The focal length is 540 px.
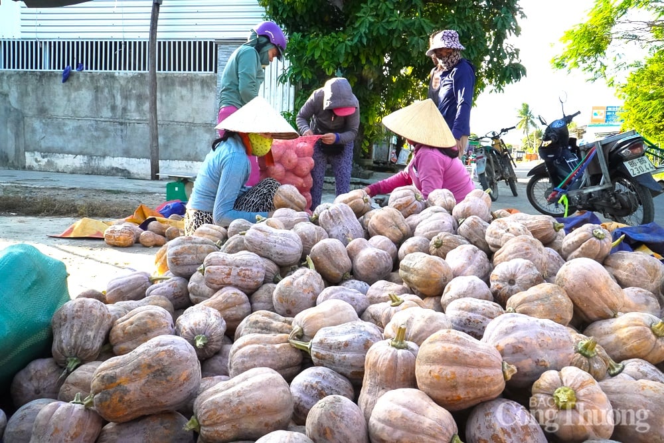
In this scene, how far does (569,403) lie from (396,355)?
1.82ft

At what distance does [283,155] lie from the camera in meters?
5.91

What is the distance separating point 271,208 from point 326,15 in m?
7.53

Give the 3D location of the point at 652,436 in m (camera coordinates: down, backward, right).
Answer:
(0.69, -1.74, 1.03)

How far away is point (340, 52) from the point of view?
9789mm

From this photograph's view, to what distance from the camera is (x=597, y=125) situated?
4450 cm

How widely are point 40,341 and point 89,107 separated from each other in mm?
13644

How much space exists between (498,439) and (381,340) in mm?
599

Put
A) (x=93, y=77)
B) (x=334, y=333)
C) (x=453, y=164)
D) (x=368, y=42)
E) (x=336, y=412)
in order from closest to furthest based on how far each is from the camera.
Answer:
(x=336, y=412) < (x=334, y=333) < (x=453, y=164) < (x=368, y=42) < (x=93, y=77)

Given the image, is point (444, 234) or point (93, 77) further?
point (93, 77)

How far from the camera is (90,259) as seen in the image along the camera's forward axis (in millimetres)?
5504

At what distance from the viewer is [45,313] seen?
225cm

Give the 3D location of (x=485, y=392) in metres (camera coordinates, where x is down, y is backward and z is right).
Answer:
(0.54, -1.70, 0.48)

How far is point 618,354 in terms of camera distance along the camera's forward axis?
2.23 meters

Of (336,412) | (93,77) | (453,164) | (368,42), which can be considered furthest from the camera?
(93,77)

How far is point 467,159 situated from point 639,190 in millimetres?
12574

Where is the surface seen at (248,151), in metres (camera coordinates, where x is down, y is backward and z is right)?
(-0.63, -4.84, -0.75)

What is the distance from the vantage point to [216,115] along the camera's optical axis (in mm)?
13336

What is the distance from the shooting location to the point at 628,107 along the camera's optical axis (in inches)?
802

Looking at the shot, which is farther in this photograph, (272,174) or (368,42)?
(368,42)

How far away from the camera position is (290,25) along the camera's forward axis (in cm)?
1105

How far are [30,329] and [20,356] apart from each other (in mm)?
113

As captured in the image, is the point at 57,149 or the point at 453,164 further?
the point at 57,149
